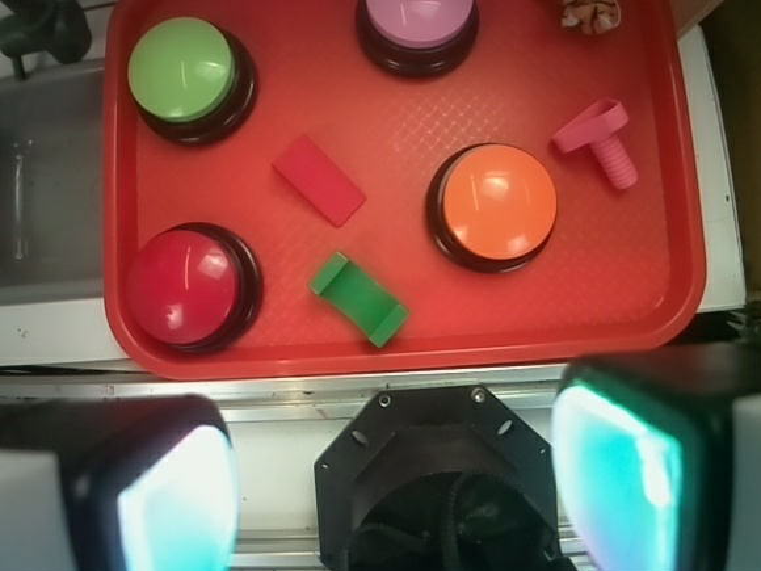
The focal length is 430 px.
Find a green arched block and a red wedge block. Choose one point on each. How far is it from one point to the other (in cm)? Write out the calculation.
Green arched block: at (357, 297), depth ≈ 28.9 cm
Red wedge block: at (318, 180), depth ≈ 29.7 cm
Gap in the image plane ≈ 8.4 cm
Depth gap = 29.7 - 28.9 = 0.8 cm
Straight-line distance = sqrt(gap in the image plane^2 + depth gap^2) = sqrt(8.4^2 + 0.8^2) = 8.4 cm
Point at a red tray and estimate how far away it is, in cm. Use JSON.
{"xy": [630, 294], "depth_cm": 30.1}
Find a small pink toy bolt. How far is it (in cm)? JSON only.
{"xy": [600, 141], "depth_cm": 28.3}
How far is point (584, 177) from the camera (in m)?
0.306
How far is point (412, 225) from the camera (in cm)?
30.0
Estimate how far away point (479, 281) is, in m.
0.299
